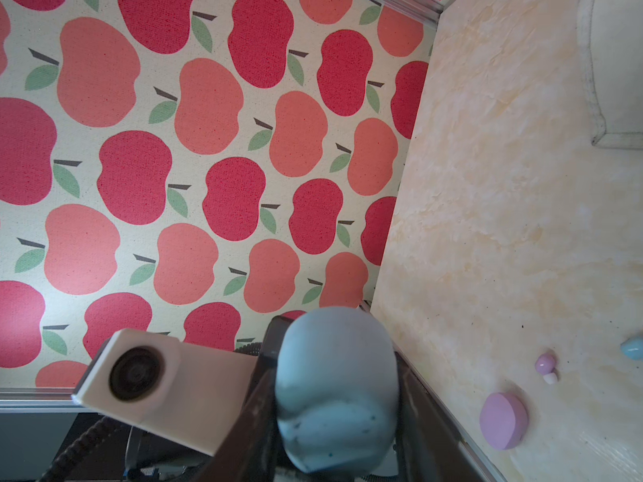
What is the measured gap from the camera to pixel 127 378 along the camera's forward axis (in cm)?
11.1

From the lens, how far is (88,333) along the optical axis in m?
0.647

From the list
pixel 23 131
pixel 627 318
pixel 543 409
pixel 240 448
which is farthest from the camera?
pixel 23 131

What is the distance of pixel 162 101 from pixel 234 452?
678 millimetres

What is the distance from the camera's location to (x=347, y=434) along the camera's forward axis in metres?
0.075

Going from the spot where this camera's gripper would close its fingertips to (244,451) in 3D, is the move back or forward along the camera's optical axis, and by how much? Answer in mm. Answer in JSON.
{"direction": "back", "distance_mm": 30}

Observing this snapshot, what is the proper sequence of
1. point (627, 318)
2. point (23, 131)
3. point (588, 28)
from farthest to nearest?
point (23, 131) → point (627, 318) → point (588, 28)

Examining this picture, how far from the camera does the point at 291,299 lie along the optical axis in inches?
29.09

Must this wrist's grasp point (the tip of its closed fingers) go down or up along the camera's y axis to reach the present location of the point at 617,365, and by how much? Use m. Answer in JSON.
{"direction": "down", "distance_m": 0.058}

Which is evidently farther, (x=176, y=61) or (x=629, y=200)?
(x=176, y=61)

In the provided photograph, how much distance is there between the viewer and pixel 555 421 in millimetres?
274

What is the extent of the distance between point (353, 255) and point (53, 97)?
0.707 metres

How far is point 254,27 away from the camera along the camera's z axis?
1.937ft

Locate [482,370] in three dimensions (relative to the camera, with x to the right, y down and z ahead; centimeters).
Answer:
(22.3, 16.6, 36.6)

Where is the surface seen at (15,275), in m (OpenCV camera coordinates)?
(-0.627, 0.065, 0.588)

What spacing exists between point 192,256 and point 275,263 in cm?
19.6

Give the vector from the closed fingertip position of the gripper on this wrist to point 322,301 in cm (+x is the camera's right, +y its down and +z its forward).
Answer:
(0.0, 10.8, 66.5)

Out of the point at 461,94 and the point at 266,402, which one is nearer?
the point at 266,402

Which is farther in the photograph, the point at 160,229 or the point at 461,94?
the point at 160,229

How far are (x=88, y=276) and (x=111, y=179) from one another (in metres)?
0.206

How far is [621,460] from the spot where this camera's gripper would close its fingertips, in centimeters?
31.1

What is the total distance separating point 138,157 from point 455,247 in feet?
2.150

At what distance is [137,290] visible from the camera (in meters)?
0.648

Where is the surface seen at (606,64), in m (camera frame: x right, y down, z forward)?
(0.240, -0.139, 0.211)

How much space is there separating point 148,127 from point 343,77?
454 millimetres

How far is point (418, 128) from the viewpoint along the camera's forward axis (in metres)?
0.627

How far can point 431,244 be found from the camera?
515 millimetres
